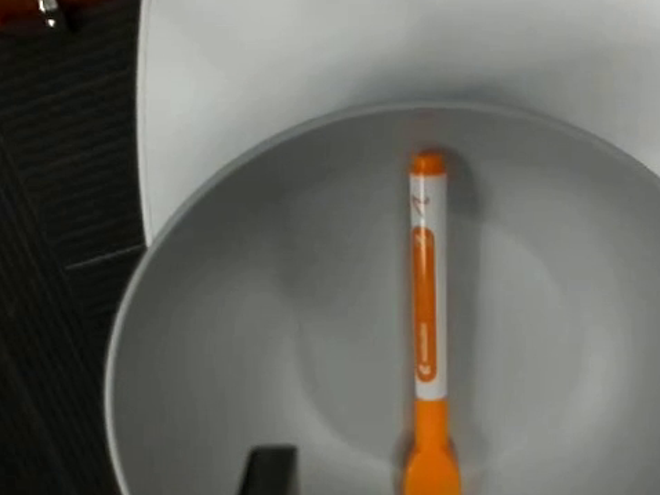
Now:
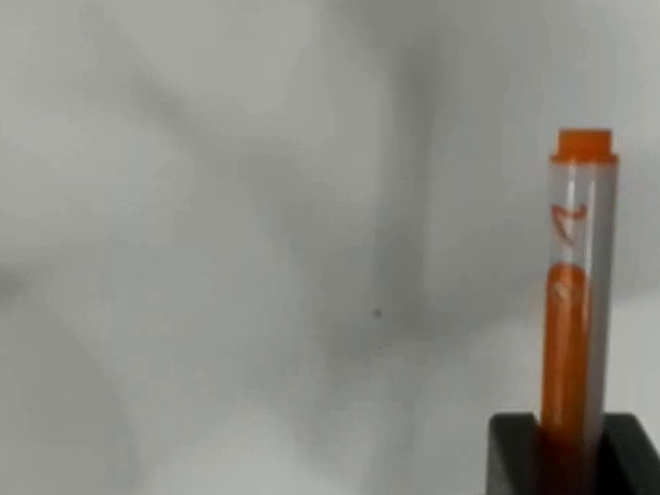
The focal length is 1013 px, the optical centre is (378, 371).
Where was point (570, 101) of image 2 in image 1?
out of view
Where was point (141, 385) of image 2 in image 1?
out of view
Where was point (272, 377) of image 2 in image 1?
out of view
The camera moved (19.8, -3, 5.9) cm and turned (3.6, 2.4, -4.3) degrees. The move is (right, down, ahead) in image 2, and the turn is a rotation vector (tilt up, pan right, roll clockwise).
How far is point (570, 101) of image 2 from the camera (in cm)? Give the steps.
Same point in image 1: out of view, so can't triangulate
Depth ≈ 22.1 cm
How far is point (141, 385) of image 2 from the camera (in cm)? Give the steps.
Same point in image 1: out of view, so can't triangulate
Depth ≈ 24.8 cm
